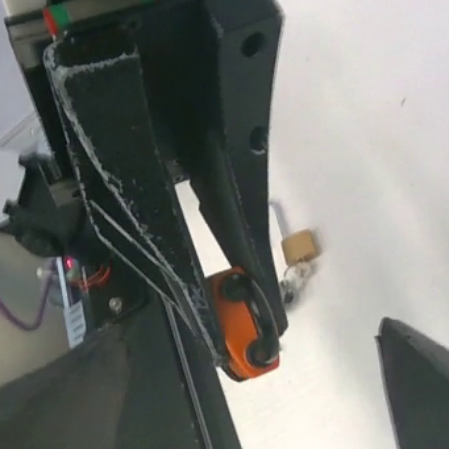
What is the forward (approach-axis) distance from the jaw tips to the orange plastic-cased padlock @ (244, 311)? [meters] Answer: 0.027m forward.
